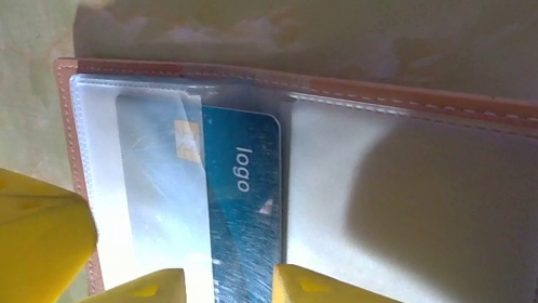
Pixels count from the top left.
[request] How far is the card holder at (x=424, y=194) from the tool's pointing line, up or down, in the wrist camera image?
[reply] Up: 23 mm
[request] how far is the blue credit card at (x=241, y=140) in front of gripper along the direction its pointing
[reply] About 21 mm
[request] how do i move the hand so it points straight at the blue credit card at (x=241, y=140), left/right and up/down
[reply] Right: 3 mm; up: 26 mm
[request] Give the lateral move that would center the gripper on the card holder at (x=424, y=194).
[reply] Right: 40 mm
